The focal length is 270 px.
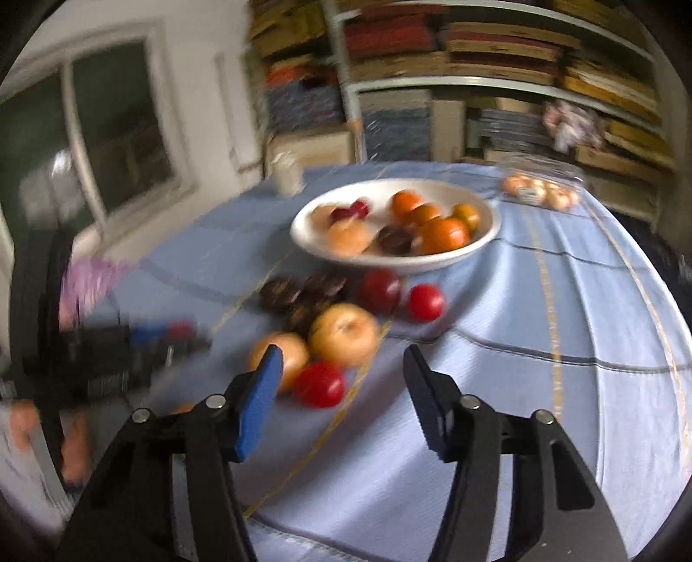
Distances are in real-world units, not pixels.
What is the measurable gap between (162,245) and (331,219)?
0.382 m

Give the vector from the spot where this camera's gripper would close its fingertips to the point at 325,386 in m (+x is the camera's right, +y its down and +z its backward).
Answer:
(-0.011, 0.027, -0.028)

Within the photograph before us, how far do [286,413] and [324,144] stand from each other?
151.4cm

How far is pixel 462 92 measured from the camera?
3.397 ft

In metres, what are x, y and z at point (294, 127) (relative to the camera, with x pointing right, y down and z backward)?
(-0.319, -1.060, -1.549)

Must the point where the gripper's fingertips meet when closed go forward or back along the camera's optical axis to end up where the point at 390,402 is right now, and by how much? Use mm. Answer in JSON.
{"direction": "forward", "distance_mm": 31}

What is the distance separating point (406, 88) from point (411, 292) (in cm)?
140.5

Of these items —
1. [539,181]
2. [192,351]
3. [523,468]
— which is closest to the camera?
[523,468]

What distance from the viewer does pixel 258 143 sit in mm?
1565

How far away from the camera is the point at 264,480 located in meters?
0.127

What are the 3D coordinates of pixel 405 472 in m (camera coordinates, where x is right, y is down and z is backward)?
(0.037, 0.109, -0.123)

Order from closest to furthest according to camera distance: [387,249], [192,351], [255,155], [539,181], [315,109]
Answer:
[192,351], [387,249], [539,181], [315,109], [255,155]

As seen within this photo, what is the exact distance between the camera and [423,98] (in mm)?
1099

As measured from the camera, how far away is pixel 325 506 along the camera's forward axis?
0.110m

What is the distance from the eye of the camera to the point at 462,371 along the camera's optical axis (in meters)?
0.167

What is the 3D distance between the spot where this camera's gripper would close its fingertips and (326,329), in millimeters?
50

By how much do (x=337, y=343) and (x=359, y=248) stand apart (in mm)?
134

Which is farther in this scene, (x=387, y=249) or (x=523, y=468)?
(x=387, y=249)

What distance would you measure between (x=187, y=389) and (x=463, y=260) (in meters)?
0.306

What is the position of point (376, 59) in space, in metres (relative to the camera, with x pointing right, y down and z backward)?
(0.180, -1.178, -1.007)

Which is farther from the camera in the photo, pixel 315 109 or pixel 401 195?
pixel 315 109

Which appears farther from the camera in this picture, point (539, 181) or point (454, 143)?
point (454, 143)

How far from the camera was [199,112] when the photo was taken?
1141mm

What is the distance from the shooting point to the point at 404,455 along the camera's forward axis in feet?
0.429

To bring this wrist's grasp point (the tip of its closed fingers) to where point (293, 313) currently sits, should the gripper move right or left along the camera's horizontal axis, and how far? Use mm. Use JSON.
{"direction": "left", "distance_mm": 41}

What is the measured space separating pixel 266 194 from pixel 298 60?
1427 mm

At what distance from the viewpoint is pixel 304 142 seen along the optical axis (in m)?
1.428
